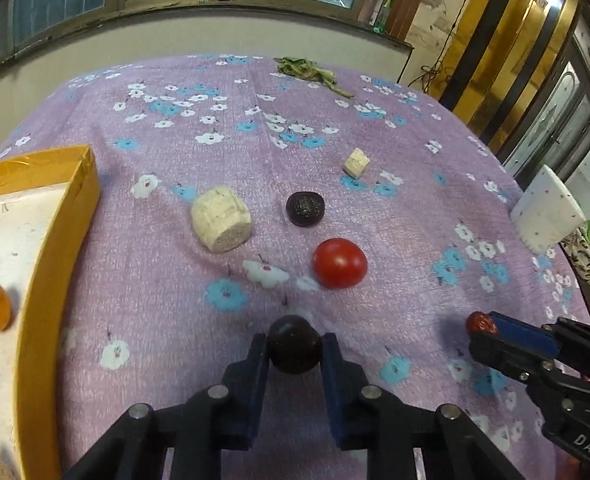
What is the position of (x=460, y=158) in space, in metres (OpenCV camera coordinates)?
(0.270, -0.142, 0.360)

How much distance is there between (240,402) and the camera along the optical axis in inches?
2.73

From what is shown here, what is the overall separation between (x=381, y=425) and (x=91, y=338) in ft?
0.475

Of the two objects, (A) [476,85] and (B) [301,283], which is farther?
(A) [476,85]

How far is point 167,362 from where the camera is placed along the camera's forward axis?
111mm

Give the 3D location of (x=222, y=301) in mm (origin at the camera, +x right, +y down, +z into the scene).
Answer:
(-39, 33, 138)

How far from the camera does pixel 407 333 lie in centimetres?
14.9

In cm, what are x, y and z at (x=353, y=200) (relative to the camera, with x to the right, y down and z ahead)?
(4.8, -3.3, 21.3)

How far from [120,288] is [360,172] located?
0.676 ft

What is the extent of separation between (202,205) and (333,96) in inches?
12.85

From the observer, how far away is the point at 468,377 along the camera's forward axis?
136 mm

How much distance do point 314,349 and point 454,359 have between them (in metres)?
0.111

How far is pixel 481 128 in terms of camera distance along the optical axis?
1.050 metres

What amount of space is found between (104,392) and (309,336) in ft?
0.362

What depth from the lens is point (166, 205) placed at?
0.542 ft

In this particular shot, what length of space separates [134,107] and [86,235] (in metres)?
0.204

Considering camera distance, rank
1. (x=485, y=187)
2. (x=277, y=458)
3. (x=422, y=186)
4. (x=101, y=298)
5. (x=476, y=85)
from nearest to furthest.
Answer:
(x=277, y=458) < (x=101, y=298) < (x=422, y=186) < (x=485, y=187) < (x=476, y=85)

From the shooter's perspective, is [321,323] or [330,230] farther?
[330,230]

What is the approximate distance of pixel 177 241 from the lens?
153mm

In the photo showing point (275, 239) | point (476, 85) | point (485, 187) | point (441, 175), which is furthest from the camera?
point (476, 85)

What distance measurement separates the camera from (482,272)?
0.205 metres

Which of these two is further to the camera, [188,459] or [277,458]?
[277,458]

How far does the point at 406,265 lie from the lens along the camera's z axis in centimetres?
18.3
